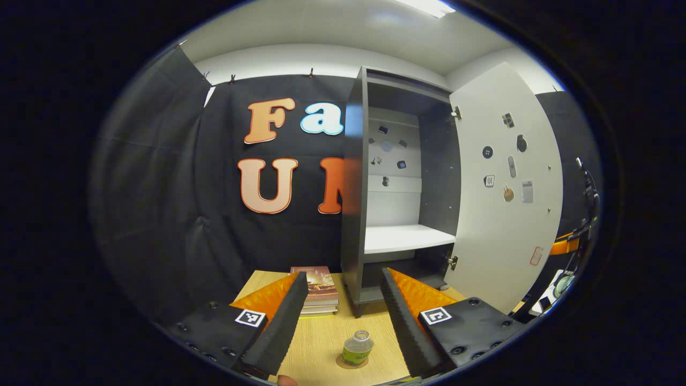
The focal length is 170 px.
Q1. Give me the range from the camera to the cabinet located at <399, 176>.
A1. Depth: 74.6 centimeters.

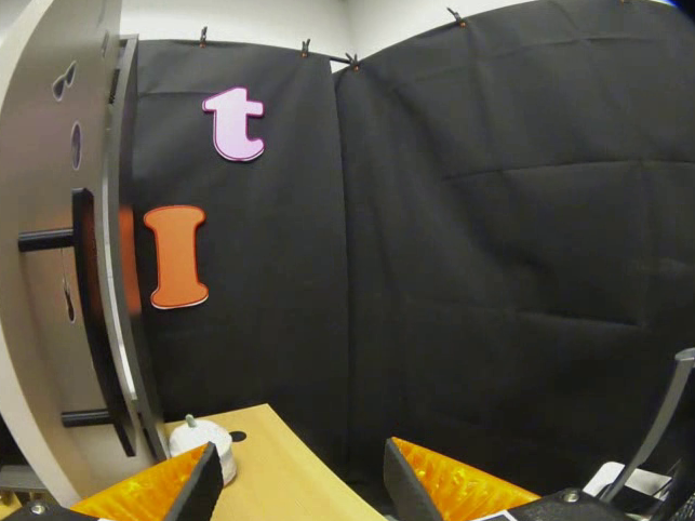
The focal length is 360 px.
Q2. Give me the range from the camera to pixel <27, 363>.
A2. Depth: 9.8 centimeters.

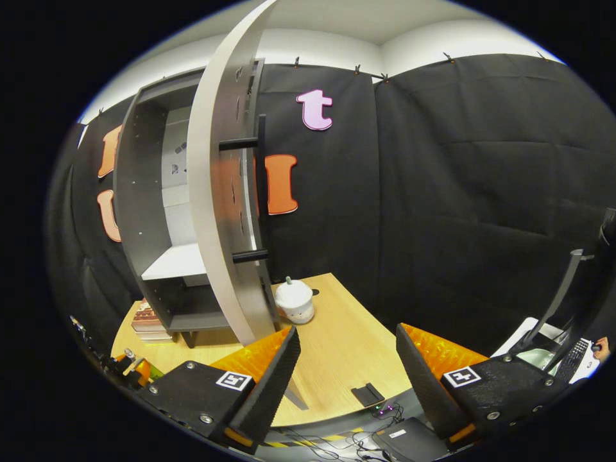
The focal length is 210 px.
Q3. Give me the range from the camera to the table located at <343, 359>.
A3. Depth: 48.9 centimeters.

